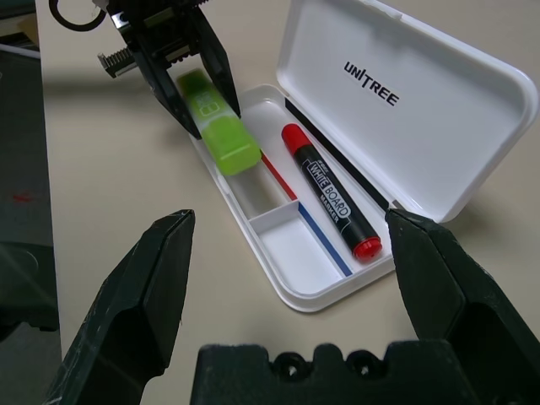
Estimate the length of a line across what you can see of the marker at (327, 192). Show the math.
Actual size ≈ 1.6 cm
Endpoints: (318, 198), (340, 184)
Apparent size = √((340 − 318)² + (198 − 184)²) = 26 px
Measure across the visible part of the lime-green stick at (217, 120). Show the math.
Actual size ≈ 2.5 cm
Endpoints: (199, 131), (234, 111)
Apparent size = √((234 − 199)² + (131 − 111)²) = 40 px
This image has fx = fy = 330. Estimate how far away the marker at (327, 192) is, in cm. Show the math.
Depth = focal length × actual size ÷ apparent size = 330 × 1.6 ÷ 26 = 20.3 cm
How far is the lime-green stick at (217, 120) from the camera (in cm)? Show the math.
Depth = focal length × actual size ÷ apparent size = 330 × 2.5 ÷ 40 = 20.6 cm
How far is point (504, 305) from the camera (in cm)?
7.3
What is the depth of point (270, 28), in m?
0.400
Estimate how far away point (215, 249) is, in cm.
20.3
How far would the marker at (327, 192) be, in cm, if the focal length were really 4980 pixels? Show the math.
Depth = focal length × actual size ÷ apparent size = 4980 × 1.6 ÷ 26 = 306.5 cm
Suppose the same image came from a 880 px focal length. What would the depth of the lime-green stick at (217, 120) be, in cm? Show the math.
Depth = focal length × actual size ÷ apparent size = 880 × 2.5 ÷ 40 = 55.0 cm
